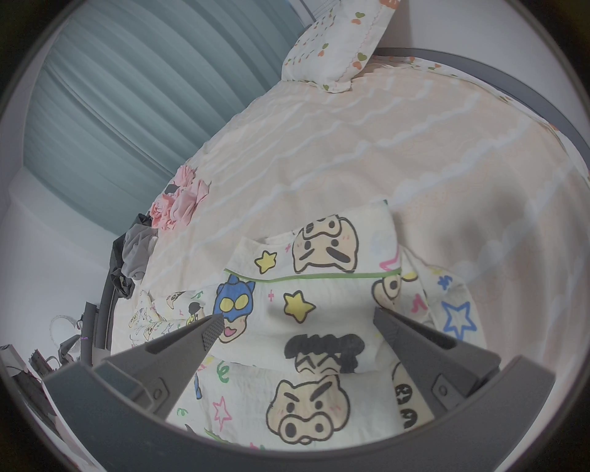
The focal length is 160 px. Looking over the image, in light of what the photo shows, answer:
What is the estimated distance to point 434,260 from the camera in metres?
0.083

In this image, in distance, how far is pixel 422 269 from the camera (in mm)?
85

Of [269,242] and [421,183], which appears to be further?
[269,242]

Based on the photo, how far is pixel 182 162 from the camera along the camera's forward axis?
1.230m

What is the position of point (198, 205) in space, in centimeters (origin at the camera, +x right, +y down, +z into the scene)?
(-22.4, -7.2, 33.4)

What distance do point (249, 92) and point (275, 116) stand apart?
3.382 ft

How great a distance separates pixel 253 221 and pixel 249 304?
104 millimetres

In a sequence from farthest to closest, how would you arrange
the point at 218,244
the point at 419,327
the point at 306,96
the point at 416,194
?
the point at 306,96 > the point at 218,244 > the point at 416,194 > the point at 419,327

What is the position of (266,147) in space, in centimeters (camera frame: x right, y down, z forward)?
(-5.4, -17.2, 28.1)

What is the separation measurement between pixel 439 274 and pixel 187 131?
1.650m

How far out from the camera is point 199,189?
13.62 inches

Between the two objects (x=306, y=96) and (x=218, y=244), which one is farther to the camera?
(x=306, y=96)

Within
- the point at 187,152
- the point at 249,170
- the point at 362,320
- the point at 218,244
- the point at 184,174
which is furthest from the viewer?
the point at 187,152

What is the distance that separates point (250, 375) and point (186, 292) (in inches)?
6.43

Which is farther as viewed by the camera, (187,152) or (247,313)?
(187,152)

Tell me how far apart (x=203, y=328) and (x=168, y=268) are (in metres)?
0.318

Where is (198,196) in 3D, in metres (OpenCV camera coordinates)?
(-0.235, -0.098, 0.347)

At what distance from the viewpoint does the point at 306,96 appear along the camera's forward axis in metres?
0.324

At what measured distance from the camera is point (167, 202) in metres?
0.386

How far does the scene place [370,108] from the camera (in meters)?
0.187

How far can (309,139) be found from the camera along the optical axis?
8.56 inches

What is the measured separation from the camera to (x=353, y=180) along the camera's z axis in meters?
0.143

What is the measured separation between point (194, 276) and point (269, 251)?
5.81 inches
